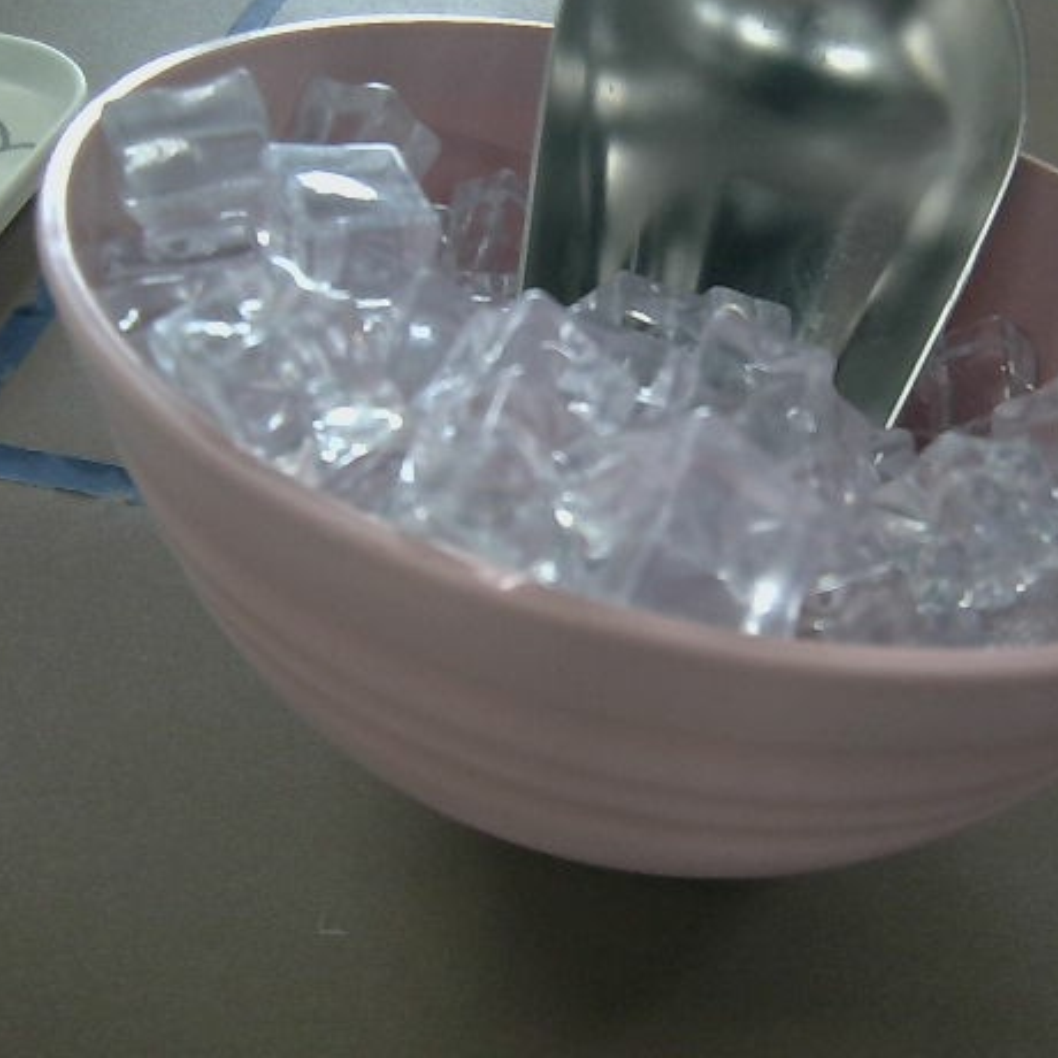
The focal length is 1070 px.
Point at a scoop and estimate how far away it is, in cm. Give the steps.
Position in the image: (787, 127)
Endpoints: (541, 130), (998, 197)
Size in pixels = √((998 − 541)² + (197 − 130)²) = 462 px
Physical size ≈ 9.2 cm
Distance from the camera = focal length × physical size ÷ size in pixels = 1070 × 9.2 ÷ 462 = 21.3 cm
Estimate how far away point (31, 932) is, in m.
0.19
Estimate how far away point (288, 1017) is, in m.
0.18
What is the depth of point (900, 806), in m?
0.13
